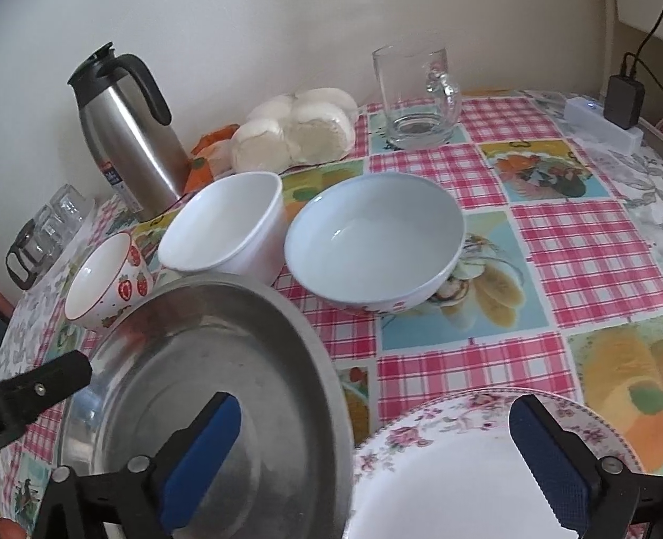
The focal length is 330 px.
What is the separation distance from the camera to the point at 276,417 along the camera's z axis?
163mm

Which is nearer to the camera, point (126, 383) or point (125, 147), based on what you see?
point (126, 383)

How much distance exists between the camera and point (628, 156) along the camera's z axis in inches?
10.12

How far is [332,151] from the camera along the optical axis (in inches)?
14.00

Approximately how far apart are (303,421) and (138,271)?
0.234 m

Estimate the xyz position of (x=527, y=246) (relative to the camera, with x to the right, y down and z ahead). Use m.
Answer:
(0.151, -0.021, 0.219)

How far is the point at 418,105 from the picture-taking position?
0.311 m

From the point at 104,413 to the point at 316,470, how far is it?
0.608ft

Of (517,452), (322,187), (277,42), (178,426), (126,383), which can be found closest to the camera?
(517,452)

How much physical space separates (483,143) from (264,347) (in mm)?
319

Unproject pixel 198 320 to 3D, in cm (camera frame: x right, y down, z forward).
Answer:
(-9.6, 3.4, 21.6)

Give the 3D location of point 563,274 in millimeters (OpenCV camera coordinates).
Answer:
(169, 0, 194)

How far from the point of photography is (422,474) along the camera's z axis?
5.51 inches

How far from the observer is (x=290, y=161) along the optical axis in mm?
369

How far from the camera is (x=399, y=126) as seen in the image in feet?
1.131

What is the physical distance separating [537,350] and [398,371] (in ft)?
0.298

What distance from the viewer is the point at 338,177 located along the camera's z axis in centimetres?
34.2

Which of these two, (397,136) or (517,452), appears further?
(397,136)

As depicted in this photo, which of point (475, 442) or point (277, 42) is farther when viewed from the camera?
point (277, 42)

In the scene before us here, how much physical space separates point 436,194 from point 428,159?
13.9 cm

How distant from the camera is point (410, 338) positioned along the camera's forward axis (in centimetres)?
20.3

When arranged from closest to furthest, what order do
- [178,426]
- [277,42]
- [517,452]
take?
1. [517,452]
2. [178,426]
3. [277,42]

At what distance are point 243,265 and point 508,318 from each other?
0.606 feet
